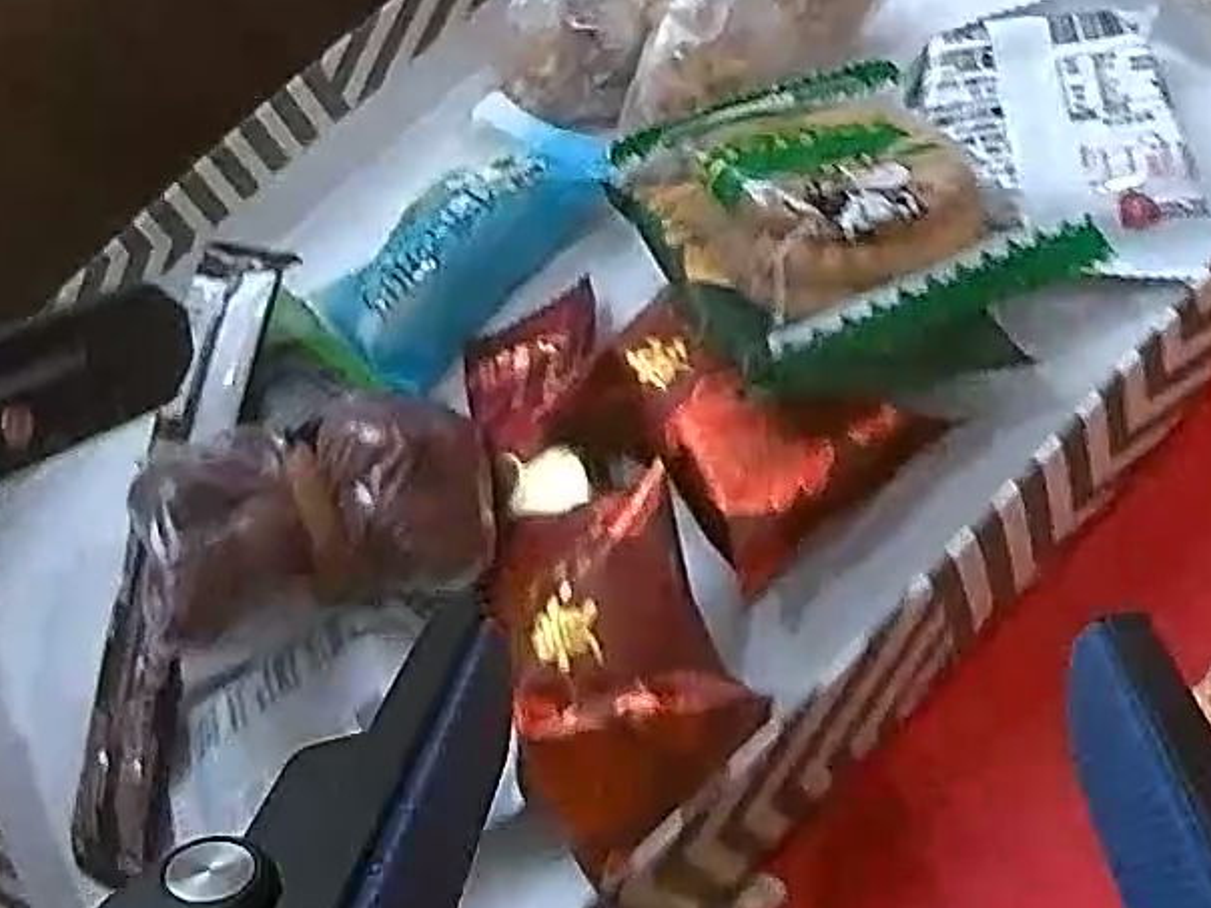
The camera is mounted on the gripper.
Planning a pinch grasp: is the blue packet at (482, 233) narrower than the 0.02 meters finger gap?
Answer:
No.
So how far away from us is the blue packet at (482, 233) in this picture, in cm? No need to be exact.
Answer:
27 centimeters.
